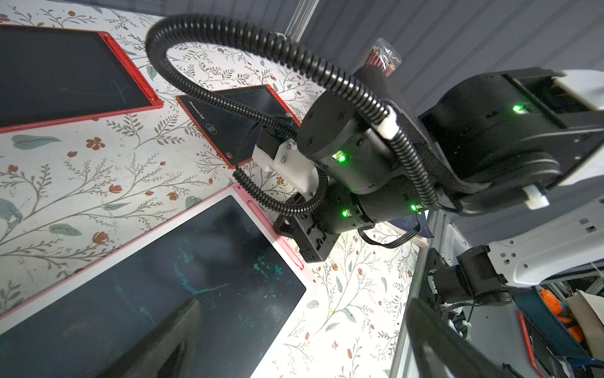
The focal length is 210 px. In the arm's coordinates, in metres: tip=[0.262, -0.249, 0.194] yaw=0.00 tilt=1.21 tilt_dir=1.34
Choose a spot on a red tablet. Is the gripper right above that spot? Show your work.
Red tablet: pixel (70, 77)
Spot straight below the gripper: (215, 343)
Offset right in the image ≈ -0.240 m
Offset up in the image ≈ 0.248 m
Image right, in the arm's axes = (cos(yaw), sin(yaw)) = (cos(0.00), sin(0.00)) = (1.000, 0.000)
Image up, in the arm's axes = (-sin(yaw), cos(yaw)) = (0.000, 1.000)
Move = offset right · image right + offset up · image up = -0.240 · (1.000, 0.000) + 0.248 · (0.000, 1.000) = (-0.240, 0.248) m
Target = tip + move = (0.262, -0.249) + (-0.240, 0.248) = (0.022, -0.001) m
Distance to move = √((-0.240)² + 0.248²) = 0.345 m
Lined up (within 0.02 m)? 0.345 ≥ 0.02, so no
